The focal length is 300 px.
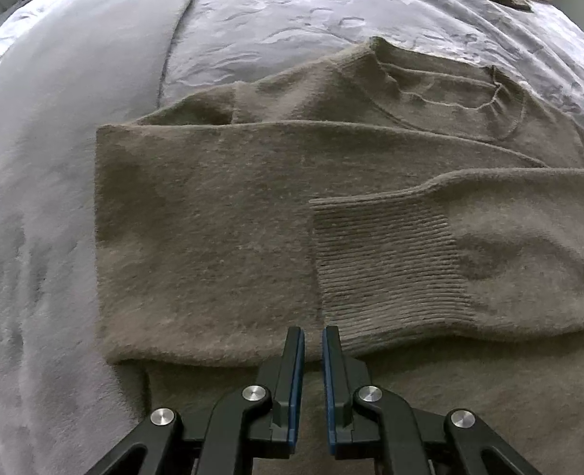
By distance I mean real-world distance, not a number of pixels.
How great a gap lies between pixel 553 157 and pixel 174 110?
291 millimetres

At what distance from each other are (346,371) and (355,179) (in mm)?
100

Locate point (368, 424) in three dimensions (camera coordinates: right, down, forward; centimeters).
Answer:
(2.0, 5.0, 6.6)

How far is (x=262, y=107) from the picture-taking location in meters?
0.18

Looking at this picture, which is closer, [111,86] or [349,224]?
[349,224]

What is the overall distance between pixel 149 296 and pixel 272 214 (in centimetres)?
7.3

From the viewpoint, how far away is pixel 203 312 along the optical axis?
13.0cm

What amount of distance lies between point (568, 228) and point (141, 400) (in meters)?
0.29

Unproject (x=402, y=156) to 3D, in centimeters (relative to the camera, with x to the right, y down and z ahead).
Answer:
(6.3, -4.8, 16.0)

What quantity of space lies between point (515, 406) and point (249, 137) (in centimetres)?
21.0

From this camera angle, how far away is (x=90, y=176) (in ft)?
0.51

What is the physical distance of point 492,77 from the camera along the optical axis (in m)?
0.18

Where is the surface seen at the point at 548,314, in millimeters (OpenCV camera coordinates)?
(149, 42, 121)

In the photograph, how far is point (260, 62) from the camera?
7.86 inches

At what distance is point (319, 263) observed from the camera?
13.9 cm

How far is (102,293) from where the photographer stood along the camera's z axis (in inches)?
5.05

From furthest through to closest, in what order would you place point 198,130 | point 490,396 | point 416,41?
point 416,41
point 198,130
point 490,396

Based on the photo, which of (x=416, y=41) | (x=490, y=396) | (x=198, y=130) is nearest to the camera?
(x=490, y=396)

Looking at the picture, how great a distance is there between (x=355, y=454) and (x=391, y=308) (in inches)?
3.03

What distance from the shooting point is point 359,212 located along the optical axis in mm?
145

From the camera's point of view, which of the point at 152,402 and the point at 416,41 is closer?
the point at 152,402

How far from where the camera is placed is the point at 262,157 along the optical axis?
155 mm

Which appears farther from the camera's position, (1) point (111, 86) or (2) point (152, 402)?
(1) point (111, 86)
